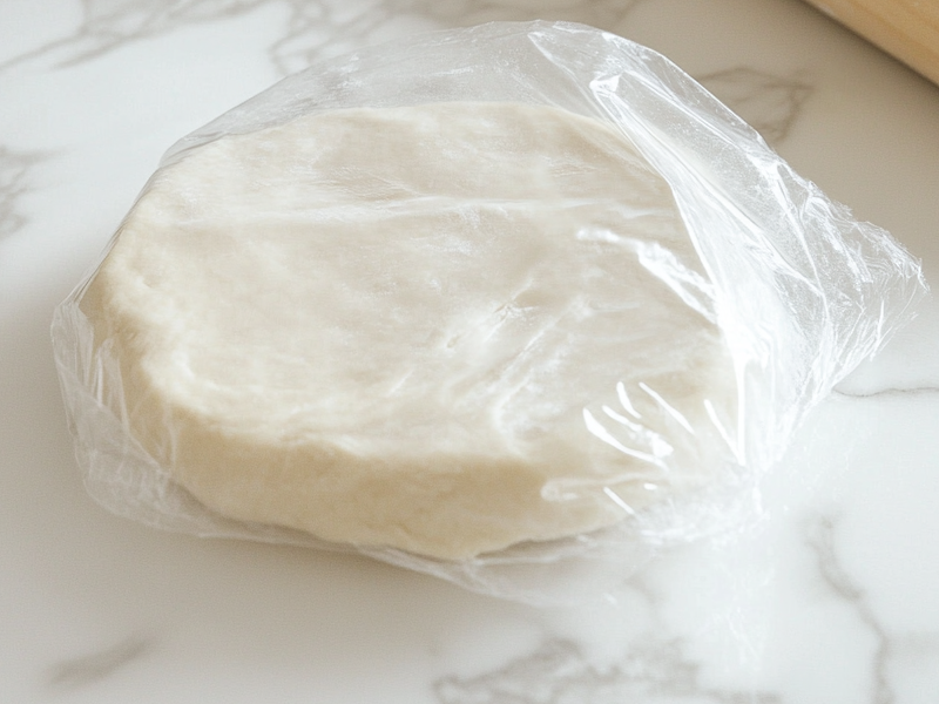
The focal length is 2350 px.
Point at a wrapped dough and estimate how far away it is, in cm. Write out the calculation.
Position in the image: (465, 309)
Opposite edges: (61, 352), (906, 258)
Apparent size = sqrt((906 - 61)^2 + (352 - 258)^2) = 850 px
Physical size: about 22.8 cm
Depth = focal length * physical size / apparent size = 2350 * 22.8 / 850 = 63.0 cm
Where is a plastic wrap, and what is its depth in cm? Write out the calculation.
Position in the image: (571, 351)
Opposite edges: (60, 364), (918, 269)
Apparent size = sqrt((918 - 60)^2 + (364 - 269)^2) = 863 px
Physical size: about 23.2 cm
Depth = focal length * physical size / apparent size = 2350 * 23.2 / 863 = 63.2 cm
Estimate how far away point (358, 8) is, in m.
0.790
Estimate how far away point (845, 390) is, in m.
0.649
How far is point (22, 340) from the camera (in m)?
0.673
